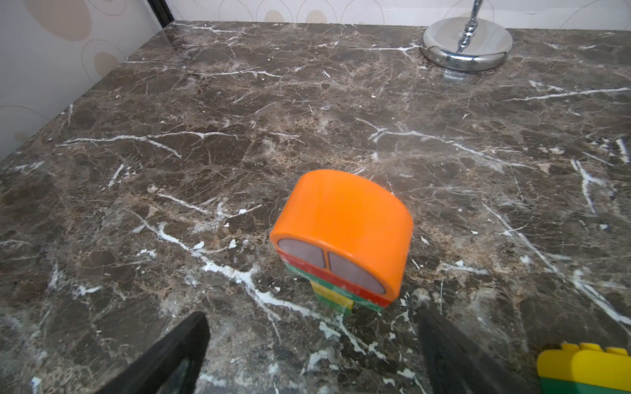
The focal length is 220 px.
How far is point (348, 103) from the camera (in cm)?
35.8
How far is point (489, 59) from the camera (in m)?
0.361
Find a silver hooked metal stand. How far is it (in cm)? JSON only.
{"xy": [472, 50], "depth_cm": 37.1}
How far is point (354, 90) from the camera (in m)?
0.374
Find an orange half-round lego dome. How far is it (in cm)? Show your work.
Pixel: (340, 214)
Endpoints: (285, 206), (407, 254)
Size in pixels = √((407 − 285)² + (254 − 206)²) = 131 px
Real size ≈ 5.5 cm
Distance = focal length × real size / size in pixels = 220 × 5.5 / 131 = 9.2 cm
